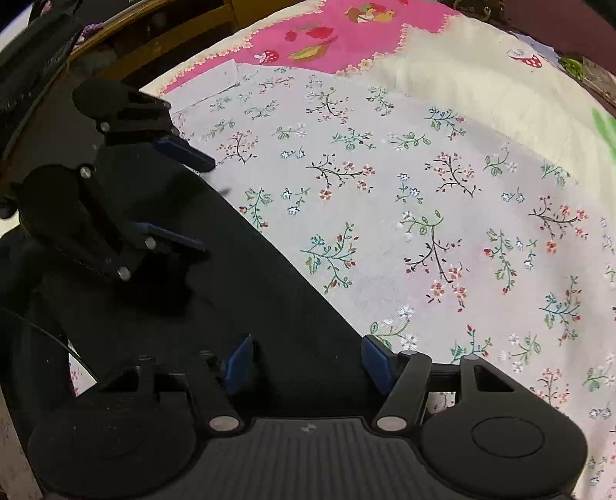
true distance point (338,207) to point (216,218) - 9.6 centimeters
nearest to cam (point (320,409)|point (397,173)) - point (320,409)
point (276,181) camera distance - 24.0 centimeters
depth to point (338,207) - 22.1 centimeters
